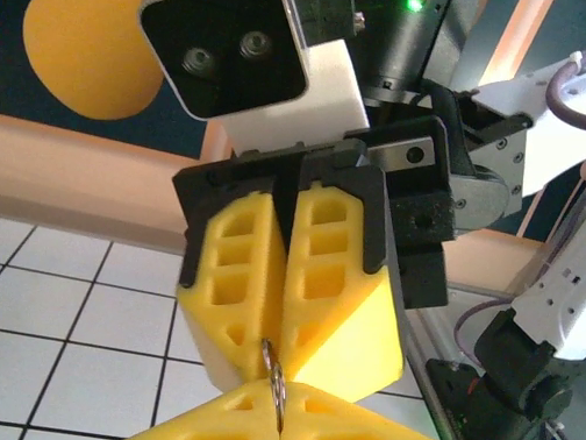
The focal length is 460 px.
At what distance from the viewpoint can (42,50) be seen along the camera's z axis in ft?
1.885

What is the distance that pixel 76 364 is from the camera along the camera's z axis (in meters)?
0.425

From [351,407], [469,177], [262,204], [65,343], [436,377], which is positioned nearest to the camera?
[351,407]

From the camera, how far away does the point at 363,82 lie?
21.3 cm

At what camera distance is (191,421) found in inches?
2.81

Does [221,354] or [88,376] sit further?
[88,376]

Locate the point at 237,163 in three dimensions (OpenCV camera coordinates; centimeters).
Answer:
(-2.0, -2.0, 16.3)

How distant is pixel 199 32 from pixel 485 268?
778 millimetres

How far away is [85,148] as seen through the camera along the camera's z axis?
0.636 m

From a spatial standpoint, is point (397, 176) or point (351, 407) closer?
point (351, 407)

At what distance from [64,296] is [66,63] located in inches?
11.91

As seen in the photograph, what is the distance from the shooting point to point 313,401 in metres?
0.081

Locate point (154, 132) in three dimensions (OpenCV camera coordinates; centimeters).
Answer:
(-19.5, -12.3, 64.0)

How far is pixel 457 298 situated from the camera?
768 mm

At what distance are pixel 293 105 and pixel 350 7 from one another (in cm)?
3.8

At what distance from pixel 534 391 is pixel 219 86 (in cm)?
43.6

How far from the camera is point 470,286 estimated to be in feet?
2.669

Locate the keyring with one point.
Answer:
(274, 378)
